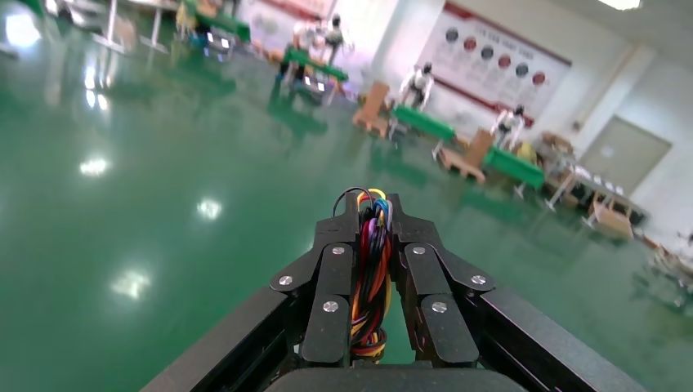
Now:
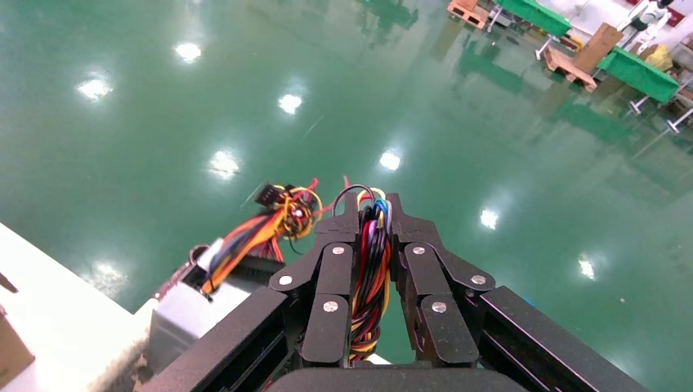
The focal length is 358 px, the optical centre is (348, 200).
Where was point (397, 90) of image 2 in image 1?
[312, 198]
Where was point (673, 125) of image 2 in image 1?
[550, 204]
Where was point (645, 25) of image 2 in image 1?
[509, 128]
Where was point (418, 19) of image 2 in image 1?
[327, 130]
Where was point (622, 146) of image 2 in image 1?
[515, 228]
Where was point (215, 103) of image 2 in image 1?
[119, 232]
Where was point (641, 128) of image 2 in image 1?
[528, 209]
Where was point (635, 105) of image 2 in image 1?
[518, 191]
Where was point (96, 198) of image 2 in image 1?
out of view
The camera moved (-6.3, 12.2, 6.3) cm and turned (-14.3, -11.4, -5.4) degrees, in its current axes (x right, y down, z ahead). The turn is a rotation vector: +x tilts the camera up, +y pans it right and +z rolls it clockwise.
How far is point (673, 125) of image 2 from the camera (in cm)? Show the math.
In image 1: (550, 204)
Lens distortion: small
Corrected for the turn = (550, 204) rotated by (14.3, 11.4, 5.4) degrees = (667, 133)
Shift in y = 133 - 125 = 8 px, too small to triangulate
Depth by eye ≈ 513.2 cm
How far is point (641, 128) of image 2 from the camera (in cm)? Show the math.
In image 1: (528, 209)
Lens distortion: small
Corrected for the turn = (528, 209) rotated by (14.3, 11.4, 5.4) degrees = (637, 137)
Shift in y = 137 - 128 = 9 px, too small to triangulate
Depth by eye ≈ 436.0 cm
